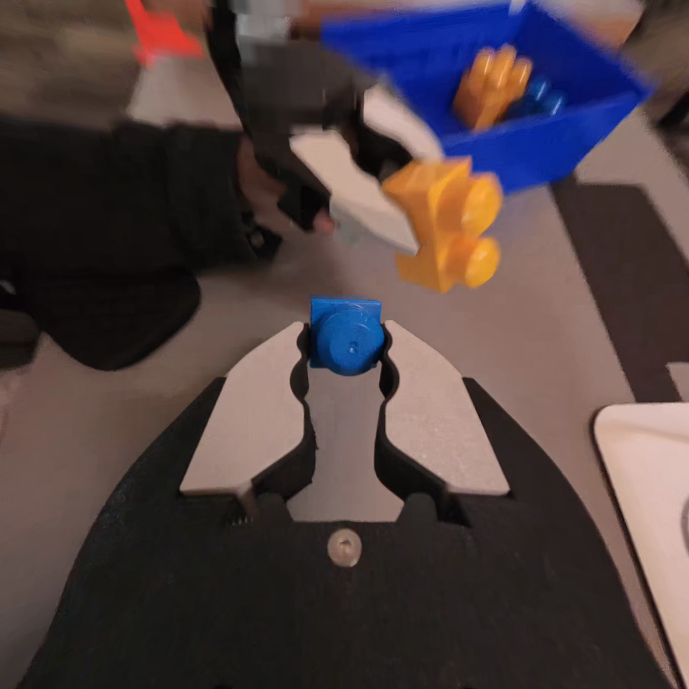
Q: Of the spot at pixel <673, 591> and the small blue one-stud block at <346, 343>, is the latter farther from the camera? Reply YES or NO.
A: NO
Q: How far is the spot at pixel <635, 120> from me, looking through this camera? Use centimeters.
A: 44.1
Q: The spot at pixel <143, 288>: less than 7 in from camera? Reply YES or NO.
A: NO
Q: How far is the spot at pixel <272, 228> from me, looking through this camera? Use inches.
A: 13.0
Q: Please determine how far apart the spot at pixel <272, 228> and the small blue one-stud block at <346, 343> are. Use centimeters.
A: 27.2
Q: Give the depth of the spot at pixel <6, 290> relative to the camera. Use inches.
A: 10.9
